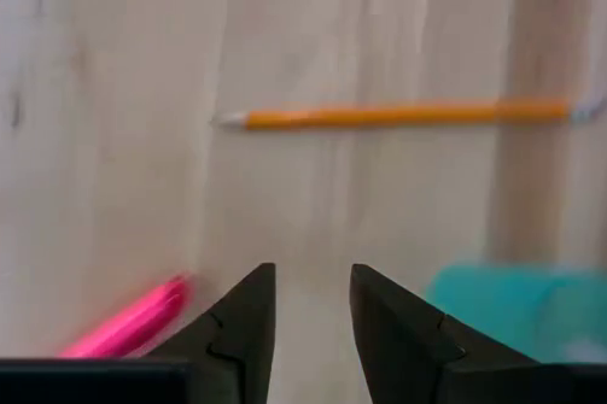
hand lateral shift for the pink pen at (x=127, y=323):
Left 72 mm
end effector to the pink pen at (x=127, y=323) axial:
34 mm
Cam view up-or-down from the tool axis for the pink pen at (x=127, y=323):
Down
